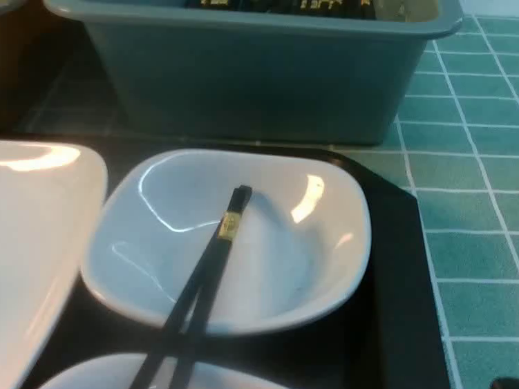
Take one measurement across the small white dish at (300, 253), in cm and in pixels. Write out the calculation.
Physical size ≈ 12.4 cm
Opposite edges: (96, 231), (368, 255)
Size in the image = sqrt((368 - 96)^2 + (255 - 231)^2) = 273 px
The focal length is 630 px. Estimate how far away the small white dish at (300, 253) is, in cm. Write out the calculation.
Distance from the camera = focal length * physical size / size in the image = 630 * 12.4 / 273 = 28.6 cm
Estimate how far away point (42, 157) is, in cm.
33.2
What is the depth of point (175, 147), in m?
0.381
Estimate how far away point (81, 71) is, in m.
0.453
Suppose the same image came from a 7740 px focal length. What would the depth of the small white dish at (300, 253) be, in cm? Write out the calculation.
Distance from the camera = focal length * physical size / size in the image = 7740 * 12.4 / 273 = 351.6 cm
